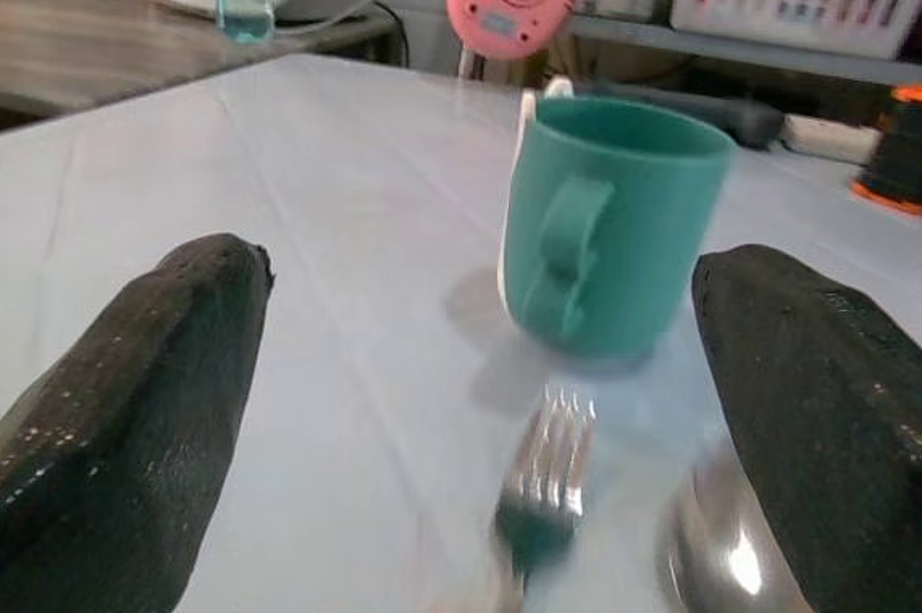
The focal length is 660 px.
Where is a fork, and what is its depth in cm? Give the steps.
Pixel: (540, 496)
Edges: (501, 493), (578, 519)
Span in pixels = √((578 − 501)² + (519 − 493)²) = 81 px
True span ≈ 2.3 cm
Distance = focal length × true span ÷ span in pixels = 660 × 2.3 ÷ 81 = 18.7 cm
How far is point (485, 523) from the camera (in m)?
0.185
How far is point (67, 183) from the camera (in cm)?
36.5
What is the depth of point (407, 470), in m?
0.200
